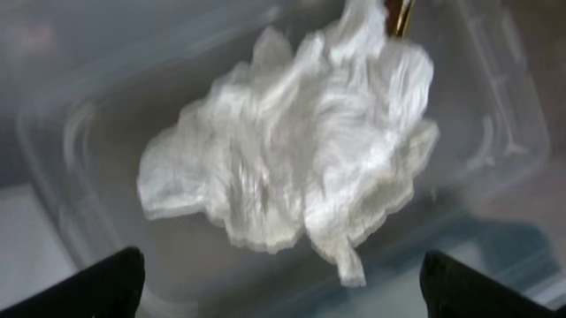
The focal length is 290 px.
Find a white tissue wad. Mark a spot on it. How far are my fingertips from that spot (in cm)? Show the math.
Where the fingertips would meet: pixel (279, 263), depth ≈ 9.5 cm
White tissue wad: pixel (289, 155), depth ≈ 15.8 cm
Ahead = object depth − fingertip depth = 15.8 − 9.5 = 6.3 cm
Right of the fingertips ≈ 0.5 cm
Down from the fingertips ≈ -3.6 cm
Straight-line distance = √(ahead² + right² + down²) = √(6.3² + 0.5² + (-3.6)²) = 7.3 cm
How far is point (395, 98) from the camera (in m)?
0.17
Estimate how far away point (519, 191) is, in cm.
21.7
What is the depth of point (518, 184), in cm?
21.7
